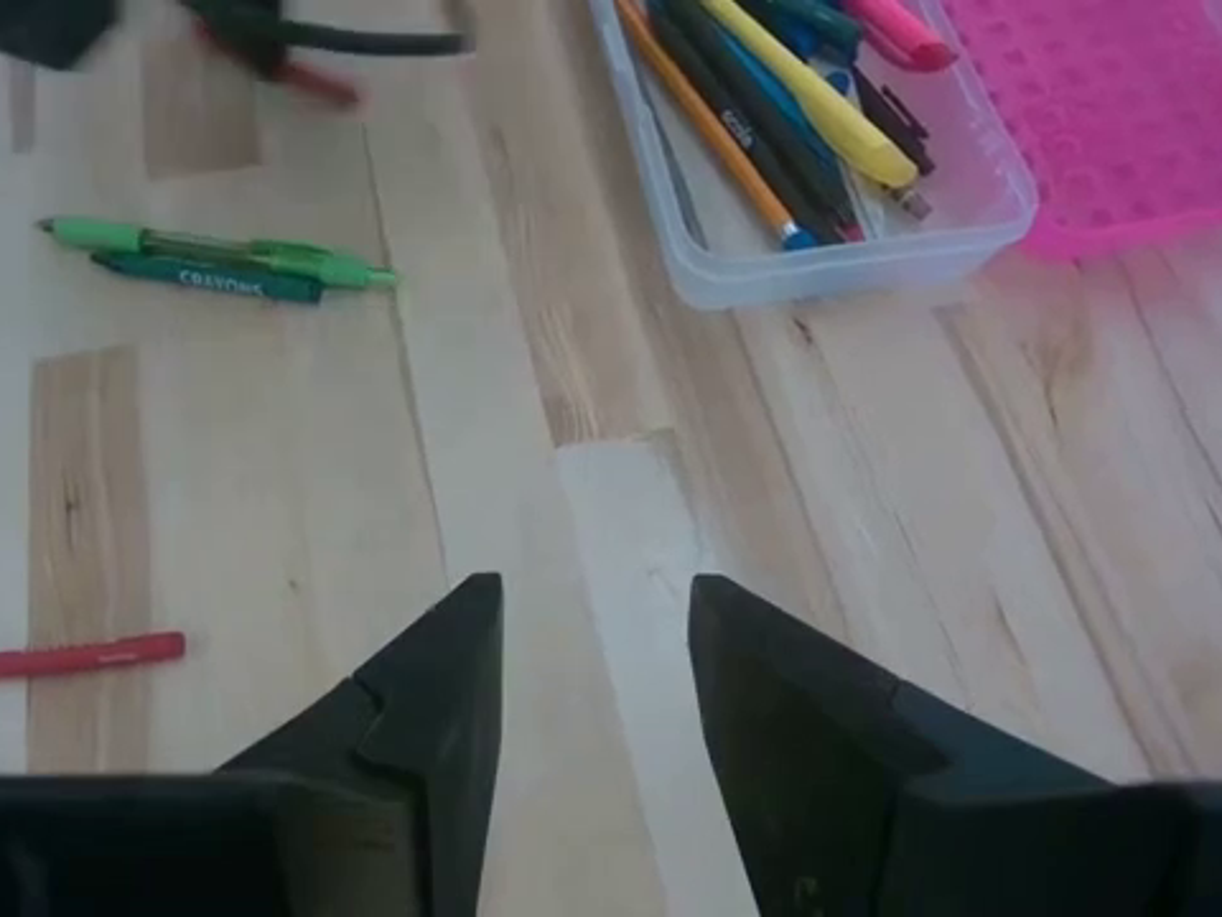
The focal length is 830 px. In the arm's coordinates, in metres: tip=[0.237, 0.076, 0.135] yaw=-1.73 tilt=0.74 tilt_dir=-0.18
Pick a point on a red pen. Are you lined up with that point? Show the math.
Red pen: pixel (21, 663)
Where the gripper would land if it went straight down: (543, 716)
Offset right in the image ≈ -0.161 m
Offset up in the image ≈ 0.015 m
Image right, in the arm's axes = (cos(yaw), sin(yaw)) = (cos(-1.73), sin(-1.73)) = (-0.159, -0.987)
Image up, in the arm's axes = (-sin(yaw), cos(yaw)) = (0.987, -0.159)
Move = offset right · image right + offset up · image up = -0.161 · (-0.159, -0.987) + 0.015 · (0.987, -0.159) = (0.040, 0.157) m
New position = tip + move = (0.237, 0.076) + (0.040, 0.157) = (0.277, 0.233) m
Length of the move = √(0.040² + 0.157²) = 0.162 m
Lined up (within 0.02 m)? 0.162 ≥ 0.02, so no
